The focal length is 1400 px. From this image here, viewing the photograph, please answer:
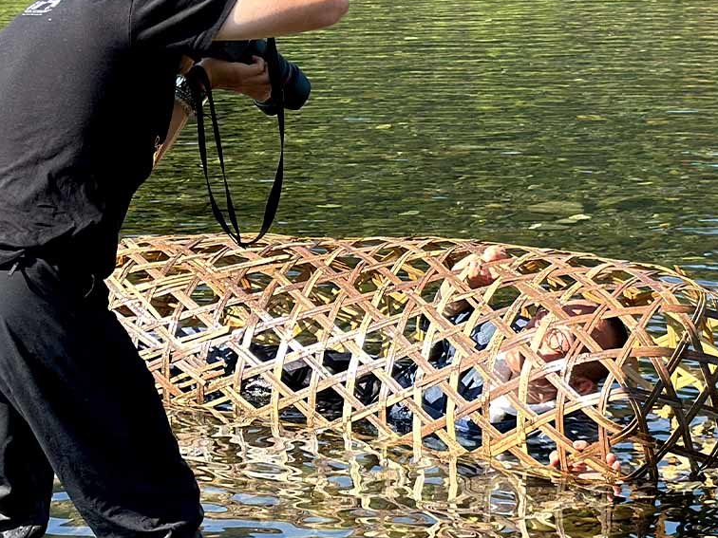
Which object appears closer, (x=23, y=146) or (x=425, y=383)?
(x=23, y=146)

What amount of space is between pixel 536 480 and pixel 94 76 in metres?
3.23

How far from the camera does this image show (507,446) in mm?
6335

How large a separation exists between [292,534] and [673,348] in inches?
72.8

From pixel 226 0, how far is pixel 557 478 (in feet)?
10.6

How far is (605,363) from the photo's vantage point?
5.96 meters

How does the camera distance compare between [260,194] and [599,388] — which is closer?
[599,388]

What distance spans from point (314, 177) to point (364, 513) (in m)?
6.82

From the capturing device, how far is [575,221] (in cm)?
1086

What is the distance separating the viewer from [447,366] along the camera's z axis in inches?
253

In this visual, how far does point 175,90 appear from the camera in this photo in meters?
4.34

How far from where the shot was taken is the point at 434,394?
7.18 metres

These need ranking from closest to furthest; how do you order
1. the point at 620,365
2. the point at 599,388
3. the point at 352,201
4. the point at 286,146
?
the point at 620,365 < the point at 599,388 < the point at 352,201 < the point at 286,146

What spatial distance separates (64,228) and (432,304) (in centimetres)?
280

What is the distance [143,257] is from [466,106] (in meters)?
8.88

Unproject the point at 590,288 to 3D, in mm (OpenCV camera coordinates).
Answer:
(1039, 90, 6300)

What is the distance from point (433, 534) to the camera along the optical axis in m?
5.90

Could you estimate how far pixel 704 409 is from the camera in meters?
6.06

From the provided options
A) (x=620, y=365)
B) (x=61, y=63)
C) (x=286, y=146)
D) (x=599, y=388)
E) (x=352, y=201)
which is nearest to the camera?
(x=61, y=63)

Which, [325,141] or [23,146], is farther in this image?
[325,141]

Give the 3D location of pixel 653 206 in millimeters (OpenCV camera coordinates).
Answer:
(2367, -503, 11278)

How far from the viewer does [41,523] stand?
471cm

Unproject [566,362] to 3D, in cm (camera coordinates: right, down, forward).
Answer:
(90, 41, 611)
